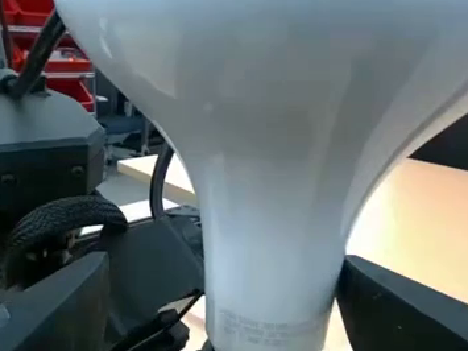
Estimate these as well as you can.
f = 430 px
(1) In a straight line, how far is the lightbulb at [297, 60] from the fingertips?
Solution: 6.2 centimetres.
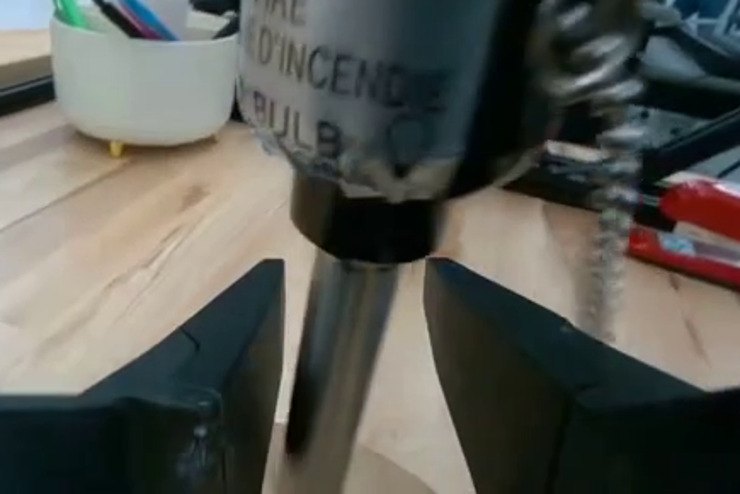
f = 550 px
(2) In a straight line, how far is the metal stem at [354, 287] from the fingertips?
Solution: 1.8 centimetres.
